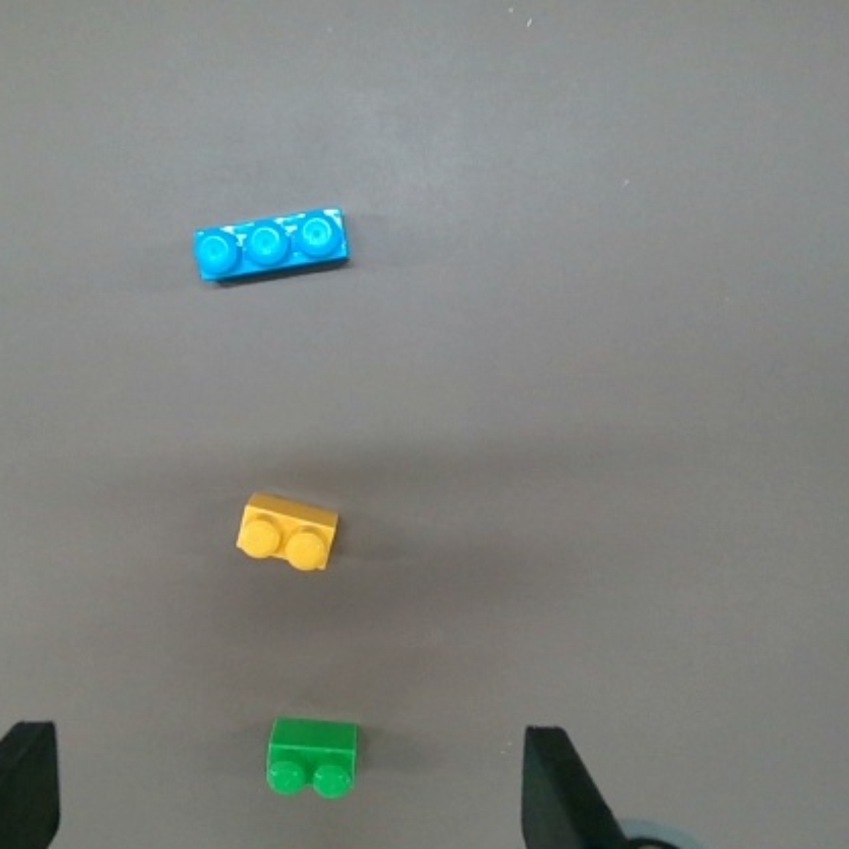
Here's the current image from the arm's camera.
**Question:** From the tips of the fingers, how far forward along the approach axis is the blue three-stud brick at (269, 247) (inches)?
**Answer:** The blue three-stud brick at (269, 247): 13.1 inches.

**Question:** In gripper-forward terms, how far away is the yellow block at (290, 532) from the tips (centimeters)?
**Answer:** Around 36.1 centimeters to go.

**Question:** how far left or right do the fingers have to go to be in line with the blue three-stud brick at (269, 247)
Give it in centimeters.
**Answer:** About 3.6 centimeters left, I think.

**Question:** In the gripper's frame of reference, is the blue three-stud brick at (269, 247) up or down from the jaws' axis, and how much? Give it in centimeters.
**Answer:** It's 15.4 centimeters up.

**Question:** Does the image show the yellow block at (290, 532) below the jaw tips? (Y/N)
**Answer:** N.

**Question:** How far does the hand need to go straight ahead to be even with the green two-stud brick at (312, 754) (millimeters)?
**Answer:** I'd say 383 millimeters.

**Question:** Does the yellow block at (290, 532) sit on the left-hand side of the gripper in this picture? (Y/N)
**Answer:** Y

